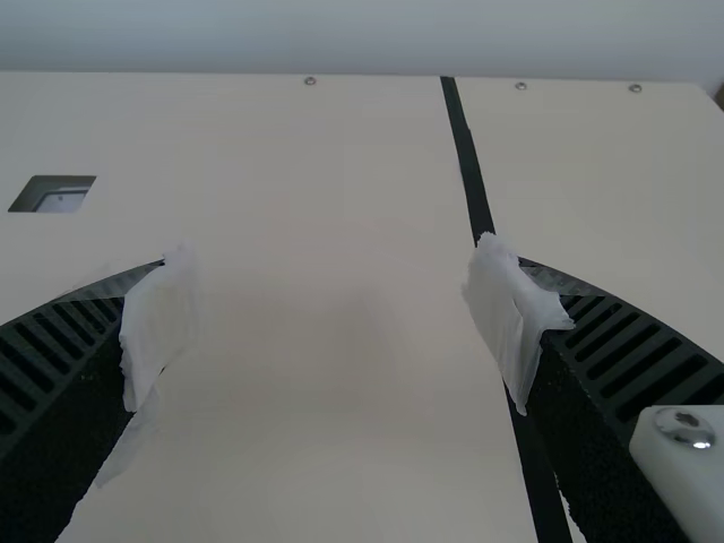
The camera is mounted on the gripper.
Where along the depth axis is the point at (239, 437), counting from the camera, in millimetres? 277 mm
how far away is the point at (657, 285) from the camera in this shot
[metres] 0.357 m
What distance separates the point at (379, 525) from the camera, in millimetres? 247 mm
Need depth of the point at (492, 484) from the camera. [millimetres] 262 mm
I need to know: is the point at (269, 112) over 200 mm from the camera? yes
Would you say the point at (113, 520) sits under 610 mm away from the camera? yes
